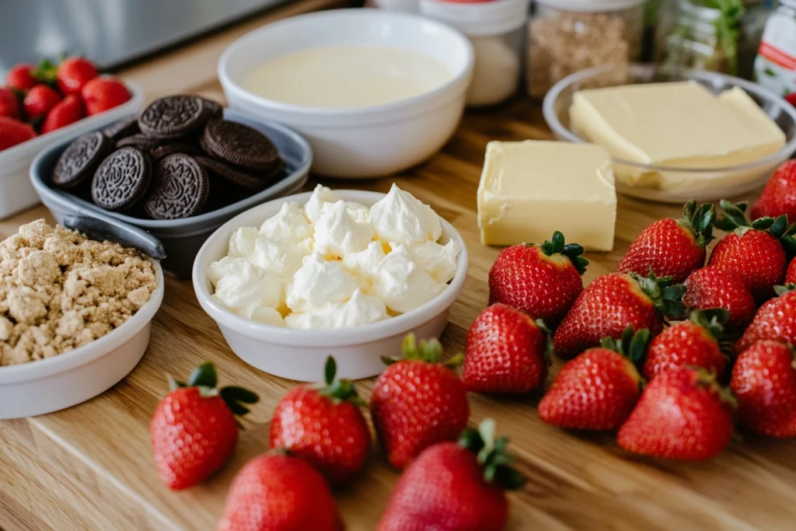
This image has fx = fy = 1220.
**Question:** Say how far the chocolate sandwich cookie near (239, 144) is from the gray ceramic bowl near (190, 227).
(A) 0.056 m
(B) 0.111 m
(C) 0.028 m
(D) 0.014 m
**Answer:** A

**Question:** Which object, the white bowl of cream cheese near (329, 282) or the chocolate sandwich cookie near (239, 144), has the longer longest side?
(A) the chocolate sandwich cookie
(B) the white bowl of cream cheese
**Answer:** B

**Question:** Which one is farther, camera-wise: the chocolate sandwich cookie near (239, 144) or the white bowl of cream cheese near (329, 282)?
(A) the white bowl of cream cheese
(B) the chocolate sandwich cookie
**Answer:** B

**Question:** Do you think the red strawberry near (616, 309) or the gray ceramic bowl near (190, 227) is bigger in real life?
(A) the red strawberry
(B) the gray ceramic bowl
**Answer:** B

